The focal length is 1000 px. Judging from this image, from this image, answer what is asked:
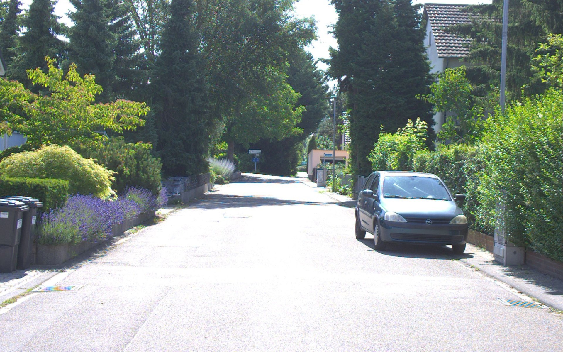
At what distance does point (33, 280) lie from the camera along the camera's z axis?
12.5m

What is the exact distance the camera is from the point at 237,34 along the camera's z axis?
4231 cm

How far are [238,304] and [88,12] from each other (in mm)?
26767

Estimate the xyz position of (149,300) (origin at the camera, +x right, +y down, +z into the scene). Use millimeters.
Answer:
(-1412, 1379, 10862)

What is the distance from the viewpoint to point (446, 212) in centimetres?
1746

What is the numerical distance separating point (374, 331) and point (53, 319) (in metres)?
3.04

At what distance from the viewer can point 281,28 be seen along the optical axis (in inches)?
1717

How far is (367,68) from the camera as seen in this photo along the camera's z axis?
42941 millimetres

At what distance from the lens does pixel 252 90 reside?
43.3m

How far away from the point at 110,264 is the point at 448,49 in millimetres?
35641

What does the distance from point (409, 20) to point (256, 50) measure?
269 inches

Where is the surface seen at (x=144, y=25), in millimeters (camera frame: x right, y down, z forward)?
(-5959, -6416, 44189)

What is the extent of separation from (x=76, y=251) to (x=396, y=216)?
587 cm

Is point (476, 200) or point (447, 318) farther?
point (476, 200)

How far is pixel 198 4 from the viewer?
40259 millimetres

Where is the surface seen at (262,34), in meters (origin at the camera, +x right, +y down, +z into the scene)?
(-0.78, -6.21, 45.66)

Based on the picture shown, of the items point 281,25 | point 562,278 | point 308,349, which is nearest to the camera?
point 308,349

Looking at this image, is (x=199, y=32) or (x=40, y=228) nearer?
(x=40, y=228)

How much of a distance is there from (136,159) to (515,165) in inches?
432

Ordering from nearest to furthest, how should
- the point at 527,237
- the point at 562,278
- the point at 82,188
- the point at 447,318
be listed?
the point at 447,318 → the point at 562,278 → the point at 527,237 → the point at 82,188

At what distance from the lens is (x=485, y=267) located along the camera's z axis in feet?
50.7

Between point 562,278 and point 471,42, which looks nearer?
point 562,278

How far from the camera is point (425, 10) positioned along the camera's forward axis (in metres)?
44.5
